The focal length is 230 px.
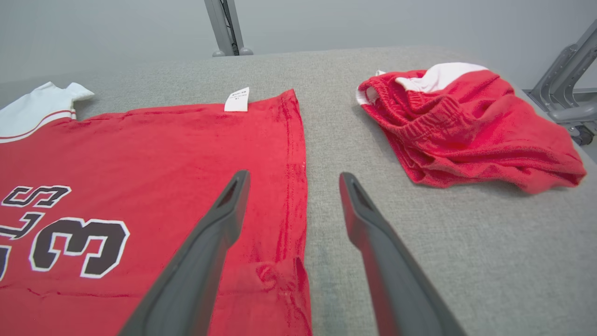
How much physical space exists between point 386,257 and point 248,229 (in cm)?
12.3

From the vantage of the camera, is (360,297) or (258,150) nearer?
(360,297)

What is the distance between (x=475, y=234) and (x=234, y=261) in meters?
0.179

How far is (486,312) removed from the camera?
0.459ft

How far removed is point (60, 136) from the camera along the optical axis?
0.246m

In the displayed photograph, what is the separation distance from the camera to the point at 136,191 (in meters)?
0.197

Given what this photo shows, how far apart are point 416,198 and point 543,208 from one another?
105 mm

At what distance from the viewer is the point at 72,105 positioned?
26.5 cm

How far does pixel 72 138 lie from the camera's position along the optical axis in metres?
0.243

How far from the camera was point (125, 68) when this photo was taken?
372 millimetres

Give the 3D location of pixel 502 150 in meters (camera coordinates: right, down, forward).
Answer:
(0.157, -0.011, 0.172)

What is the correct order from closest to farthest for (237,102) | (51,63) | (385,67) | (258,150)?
(258,150)
(237,102)
(385,67)
(51,63)

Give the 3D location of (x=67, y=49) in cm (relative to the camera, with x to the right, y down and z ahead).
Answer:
(-65.2, -32.6, 61.3)

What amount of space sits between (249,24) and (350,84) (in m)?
0.454

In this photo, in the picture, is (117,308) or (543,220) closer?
(117,308)

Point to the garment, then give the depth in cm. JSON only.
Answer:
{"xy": [153, 158], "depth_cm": 21.9}

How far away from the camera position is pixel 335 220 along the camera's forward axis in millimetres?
177

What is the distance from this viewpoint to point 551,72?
2.158 feet
